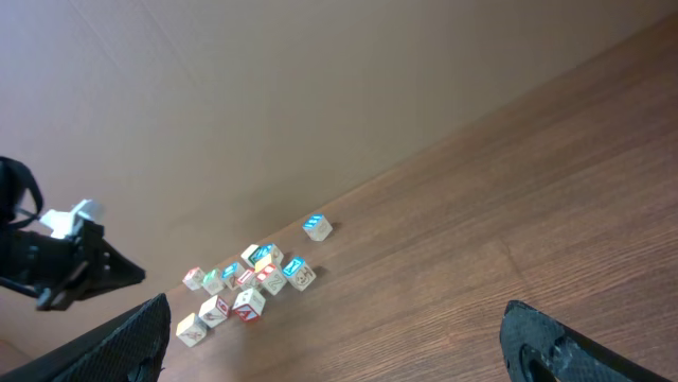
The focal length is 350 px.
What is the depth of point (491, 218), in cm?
37.4
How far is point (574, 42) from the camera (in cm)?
53.0
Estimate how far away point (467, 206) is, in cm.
41.4
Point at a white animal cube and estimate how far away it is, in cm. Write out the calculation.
Pixel: (192, 328)
Endpoints: (181, 320), (200, 339)
Apparent size = sqrt((200 - 181)^2 + (339 - 320)^2) = 27 px
Real size ≈ 4.0 cm
Depth = focal length * real size / apparent size = 350 * 4.0 / 27 = 51.9 cm
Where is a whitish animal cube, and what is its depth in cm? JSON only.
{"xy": [316, 226], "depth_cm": 54.5}
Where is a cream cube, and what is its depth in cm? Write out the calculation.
Pixel: (213, 313)
Endpoints: (202, 320), (224, 303)
Apparent size = sqrt((224 - 202)^2 + (320 - 303)^2) = 28 px
Real size ≈ 4.0 cm
Depth = focal length * real size / apparent size = 350 * 4.0 / 28 = 50.0 cm
